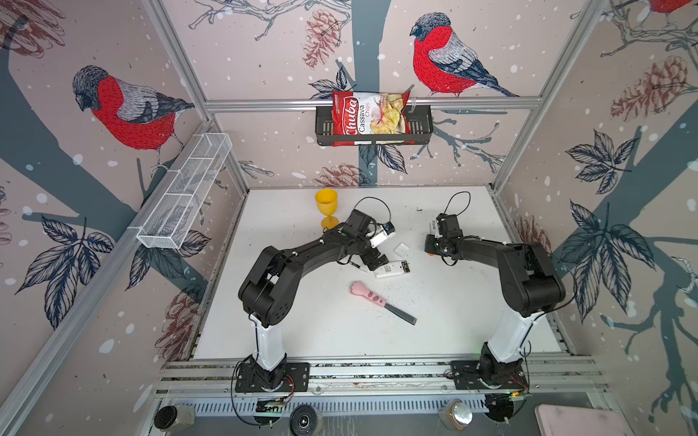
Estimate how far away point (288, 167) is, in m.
1.20
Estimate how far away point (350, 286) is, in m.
0.91
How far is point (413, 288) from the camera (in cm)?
91.9
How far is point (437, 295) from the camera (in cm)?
90.2
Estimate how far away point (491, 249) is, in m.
0.61
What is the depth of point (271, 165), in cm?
119.0
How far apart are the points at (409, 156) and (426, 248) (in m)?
0.45
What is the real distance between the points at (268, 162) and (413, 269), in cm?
76.7
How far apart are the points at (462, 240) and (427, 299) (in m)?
0.28
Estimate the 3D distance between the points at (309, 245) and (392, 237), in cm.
32.6
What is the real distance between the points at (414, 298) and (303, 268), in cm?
51.2
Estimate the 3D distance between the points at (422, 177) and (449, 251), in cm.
56.0
